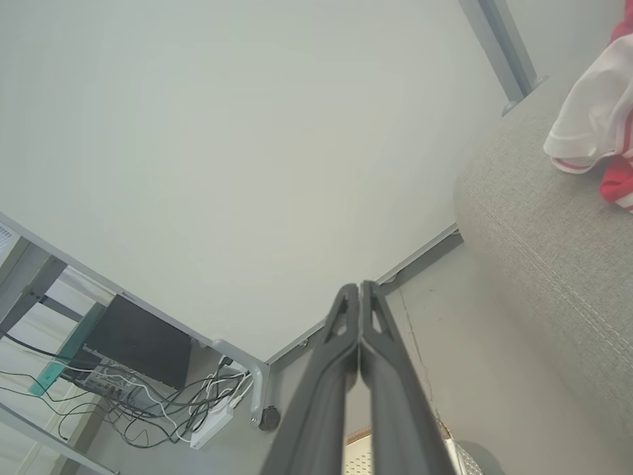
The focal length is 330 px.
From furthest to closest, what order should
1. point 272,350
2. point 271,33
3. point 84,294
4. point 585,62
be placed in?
point 84,294, point 272,350, point 271,33, point 585,62

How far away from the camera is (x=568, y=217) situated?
234 millimetres

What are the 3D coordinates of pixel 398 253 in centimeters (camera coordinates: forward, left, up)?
(82.0, -21.3, -4.2)

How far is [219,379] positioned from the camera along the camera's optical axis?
50.17 inches

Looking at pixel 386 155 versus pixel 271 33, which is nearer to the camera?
pixel 271 33

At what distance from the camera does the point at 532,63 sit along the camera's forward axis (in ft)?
2.024

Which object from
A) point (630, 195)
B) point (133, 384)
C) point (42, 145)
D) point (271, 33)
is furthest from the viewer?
point (133, 384)

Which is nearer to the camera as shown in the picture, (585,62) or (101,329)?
(585,62)

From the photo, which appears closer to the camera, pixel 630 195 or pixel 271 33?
pixel 630 195

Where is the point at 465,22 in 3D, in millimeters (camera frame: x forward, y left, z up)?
(589, -274, 398)

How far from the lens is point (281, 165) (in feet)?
2.334

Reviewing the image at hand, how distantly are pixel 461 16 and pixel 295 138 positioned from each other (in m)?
0.382

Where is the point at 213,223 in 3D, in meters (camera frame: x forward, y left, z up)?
(0.771, 0.231, 0.030)

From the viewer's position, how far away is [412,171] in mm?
719

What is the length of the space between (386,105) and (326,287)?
46.4 cm

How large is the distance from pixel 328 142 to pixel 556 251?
0.526 meters

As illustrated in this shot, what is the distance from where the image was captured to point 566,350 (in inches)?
8.68

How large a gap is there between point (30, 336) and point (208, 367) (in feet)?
4.462

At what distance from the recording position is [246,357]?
3.188 ft

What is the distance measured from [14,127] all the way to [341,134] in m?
0.620

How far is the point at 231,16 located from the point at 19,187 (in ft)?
1.816

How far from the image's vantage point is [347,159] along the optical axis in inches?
27.77

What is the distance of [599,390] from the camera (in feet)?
0.617
